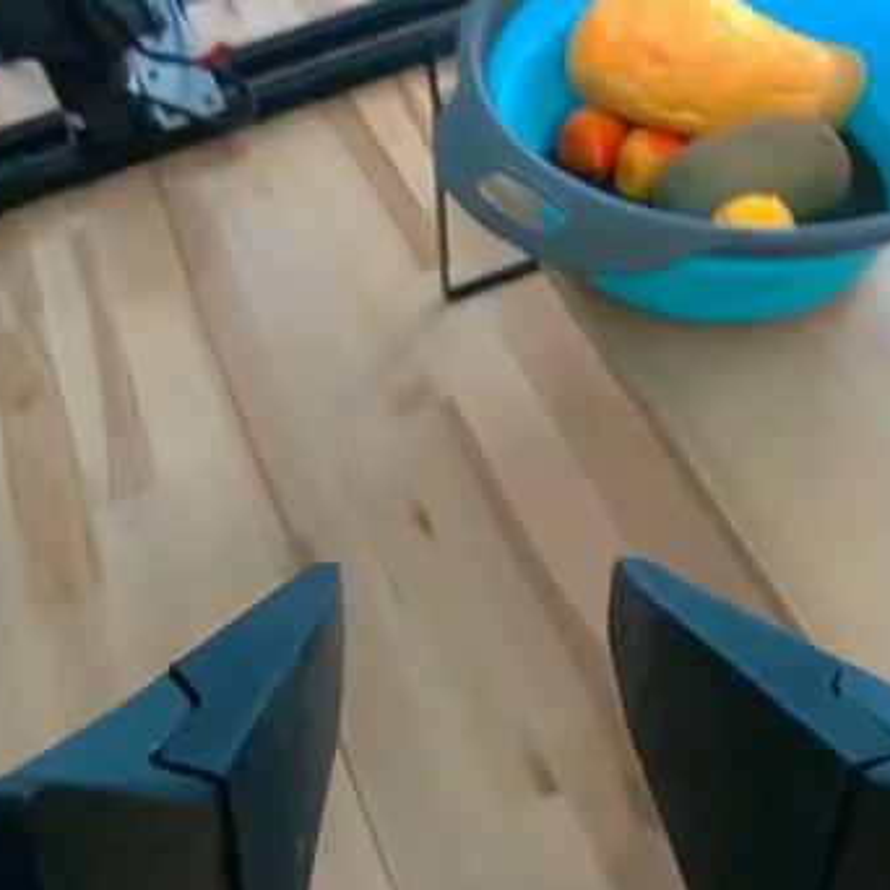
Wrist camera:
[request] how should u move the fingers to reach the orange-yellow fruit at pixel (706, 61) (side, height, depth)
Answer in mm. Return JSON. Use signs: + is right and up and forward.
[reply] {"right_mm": 100, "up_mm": 87, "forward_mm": 260}
